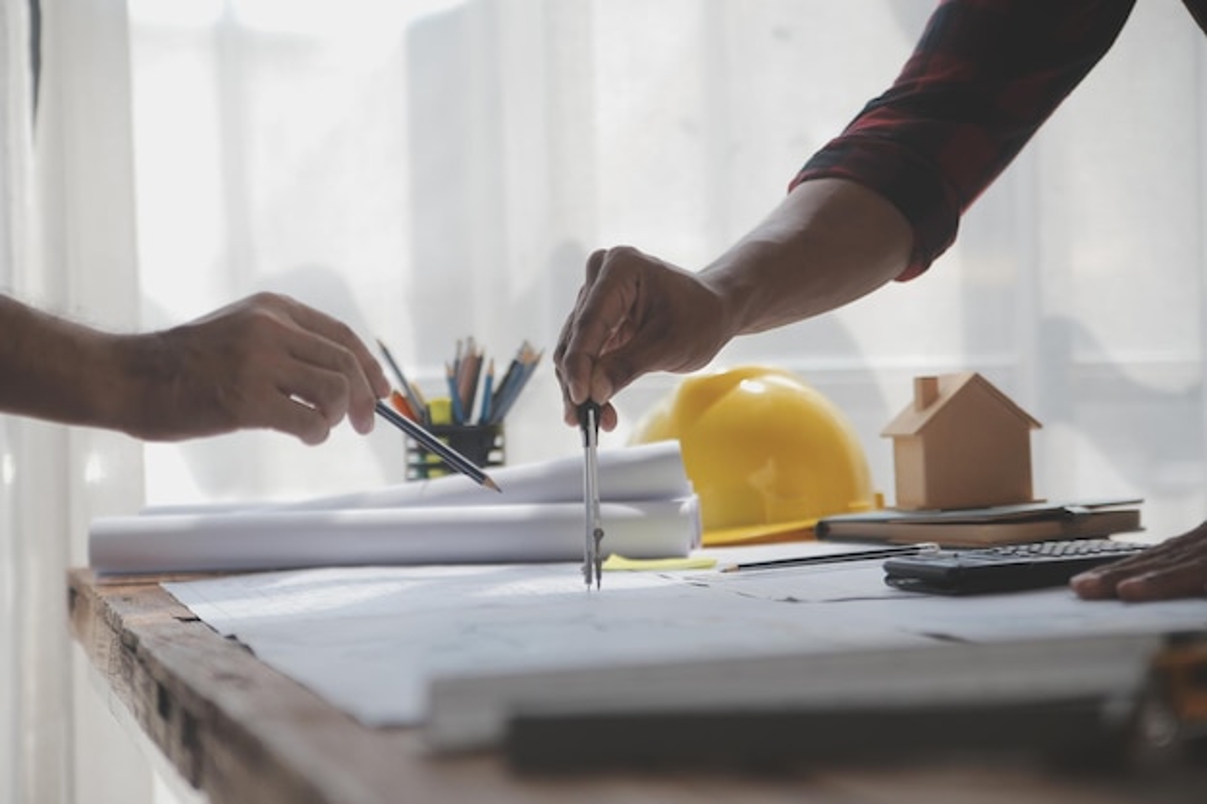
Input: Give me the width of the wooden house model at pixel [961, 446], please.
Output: About 0.14 m across.
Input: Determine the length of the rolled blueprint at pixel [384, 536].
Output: I'd put the rolled blueprint at pixel [384, 536] at 0.52 m.
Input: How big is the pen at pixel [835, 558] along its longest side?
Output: Maybe 0.18 m.
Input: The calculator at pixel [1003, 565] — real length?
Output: It's about 0.18 m long.
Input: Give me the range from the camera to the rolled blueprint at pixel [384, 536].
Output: Maybe 1.77 m.
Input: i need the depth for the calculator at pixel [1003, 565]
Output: 1.43 m.
